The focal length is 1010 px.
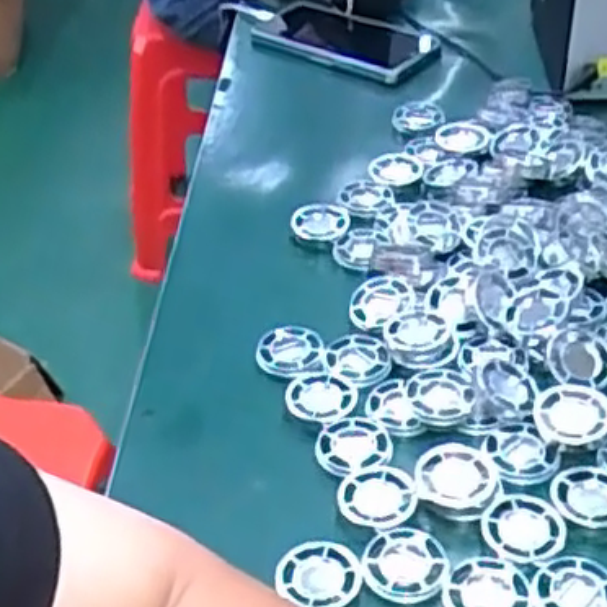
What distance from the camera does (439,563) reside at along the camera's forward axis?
470mm

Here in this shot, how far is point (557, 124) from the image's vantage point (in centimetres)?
76.3

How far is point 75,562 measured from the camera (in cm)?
32.9

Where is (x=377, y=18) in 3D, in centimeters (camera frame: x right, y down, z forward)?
(6.8, -26.2, 94.7)

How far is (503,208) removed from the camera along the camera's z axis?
0.671 m

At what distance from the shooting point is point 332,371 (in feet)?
1.900

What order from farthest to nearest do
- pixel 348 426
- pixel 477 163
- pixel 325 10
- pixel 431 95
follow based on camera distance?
1. pixel 325 10
2. pixel 431 95
3. pixel 477 163
4. pixel 348 426

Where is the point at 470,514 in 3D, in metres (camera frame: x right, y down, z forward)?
(0.082, 0.103, 0.490)

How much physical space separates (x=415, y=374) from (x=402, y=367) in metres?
0.012

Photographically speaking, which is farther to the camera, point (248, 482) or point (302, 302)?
point (302, 302)

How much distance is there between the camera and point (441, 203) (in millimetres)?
695

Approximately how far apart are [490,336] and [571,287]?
6.0 cm

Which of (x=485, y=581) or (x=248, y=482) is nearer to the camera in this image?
(x=485, y=581)

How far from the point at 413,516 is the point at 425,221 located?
0.242 metres

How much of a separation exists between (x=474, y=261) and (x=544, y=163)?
0.465 ft

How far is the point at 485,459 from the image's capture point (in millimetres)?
516

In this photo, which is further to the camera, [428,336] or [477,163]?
[477,163]

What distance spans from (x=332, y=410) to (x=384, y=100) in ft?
1.226

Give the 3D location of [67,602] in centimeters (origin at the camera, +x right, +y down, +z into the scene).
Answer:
(-7.6, 9.7, 32.2)

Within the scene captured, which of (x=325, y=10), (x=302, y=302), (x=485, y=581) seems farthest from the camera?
(x=325, y=10)

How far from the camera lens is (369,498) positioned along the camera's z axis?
0.501m

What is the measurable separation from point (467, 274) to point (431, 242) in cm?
4.9

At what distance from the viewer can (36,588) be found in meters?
0.314
